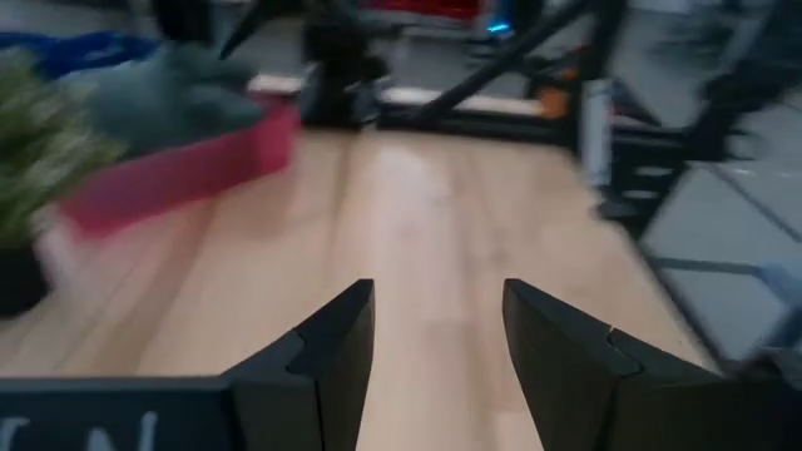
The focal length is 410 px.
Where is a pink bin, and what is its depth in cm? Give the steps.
Position in the image: (176, 169)
Endpoints: (72, 229), (298, 116)
Apparent span = √((298 - 72)² + (229 - 116)²) = 253 px
True span ≈ 25.9 cm
Distance = focal length × true span / apparent span = 410 × 25.9 / 253 = 42.0 cm
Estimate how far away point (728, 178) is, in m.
2.178
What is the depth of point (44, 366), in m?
0.272
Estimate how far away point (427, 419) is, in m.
0.273
